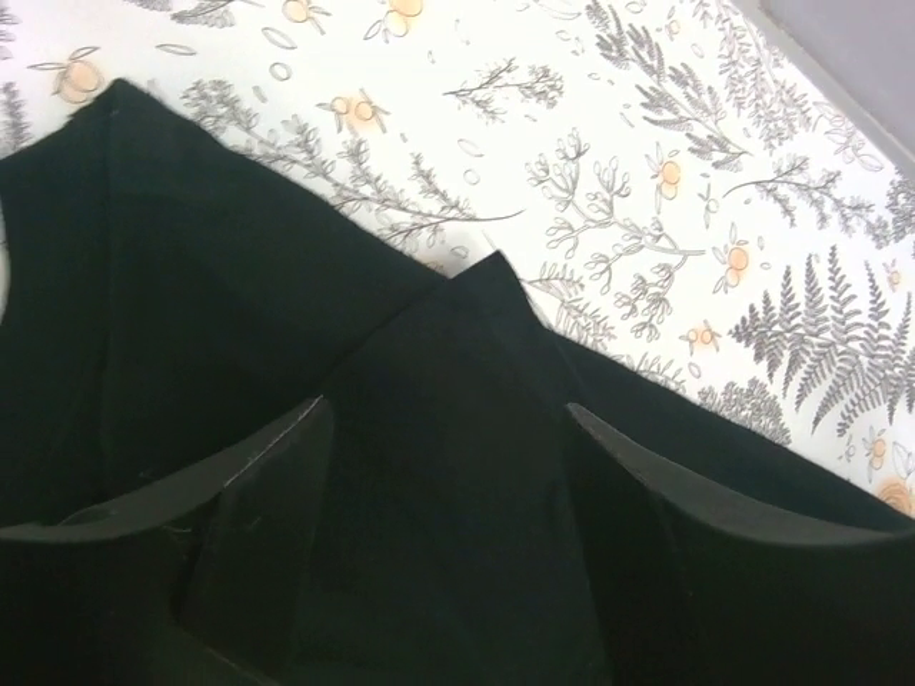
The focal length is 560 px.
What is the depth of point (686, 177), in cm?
26.3
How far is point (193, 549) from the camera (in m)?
0.075
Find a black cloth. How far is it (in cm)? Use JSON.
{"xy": [195, 296], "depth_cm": 17.7}
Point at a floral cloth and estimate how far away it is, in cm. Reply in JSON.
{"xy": [694, 217], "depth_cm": 26.6}
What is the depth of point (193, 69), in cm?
18.6
